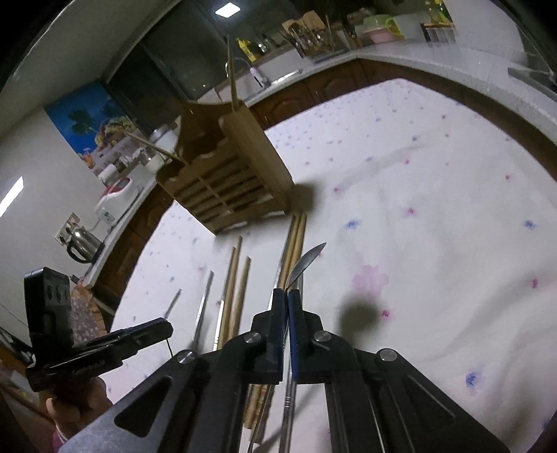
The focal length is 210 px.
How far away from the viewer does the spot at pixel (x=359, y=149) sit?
Around 26.9 centimeters
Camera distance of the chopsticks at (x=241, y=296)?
Around 21.7 centimeters
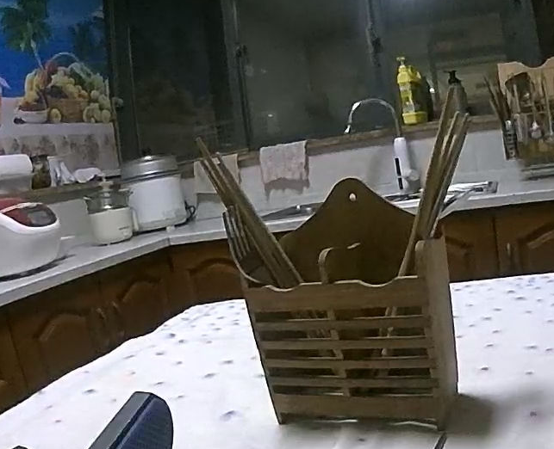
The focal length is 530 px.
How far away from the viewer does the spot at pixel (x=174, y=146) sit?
Around 259.6 centimeters
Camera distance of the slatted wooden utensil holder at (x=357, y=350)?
Around 37.2 centimeters
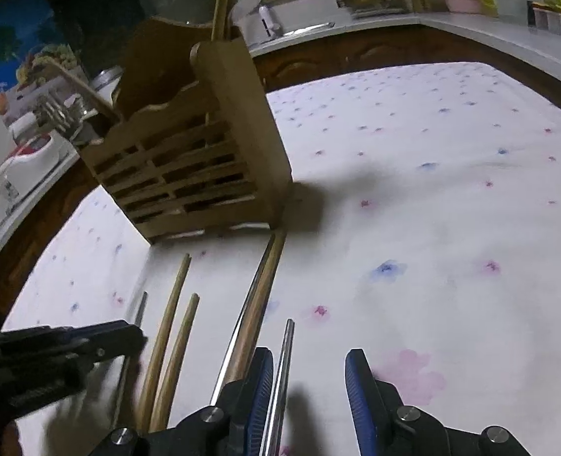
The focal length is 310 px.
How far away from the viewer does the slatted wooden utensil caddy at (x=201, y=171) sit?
Around 20.5 centimeters
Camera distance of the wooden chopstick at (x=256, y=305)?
Around 17.2 centimeters
